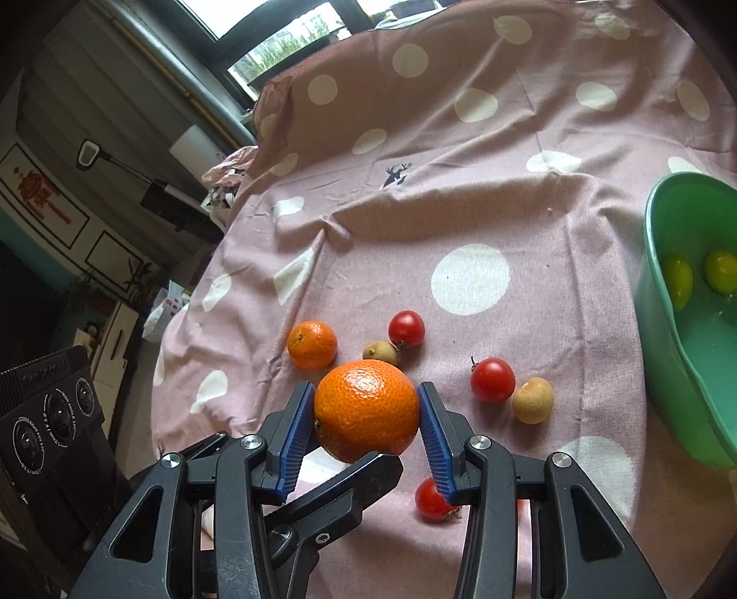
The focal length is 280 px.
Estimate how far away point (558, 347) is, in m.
0.156
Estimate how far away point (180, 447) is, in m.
0.279
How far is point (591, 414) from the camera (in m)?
0.118
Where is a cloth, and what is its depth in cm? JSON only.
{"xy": [507, 184], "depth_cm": 21.4}
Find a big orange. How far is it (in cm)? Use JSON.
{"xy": [367, 410], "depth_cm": 9.6}
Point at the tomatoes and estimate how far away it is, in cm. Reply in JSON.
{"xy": [492, 380], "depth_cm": 15.5}
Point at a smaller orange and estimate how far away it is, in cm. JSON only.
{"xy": [312, 346], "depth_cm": 22.7}
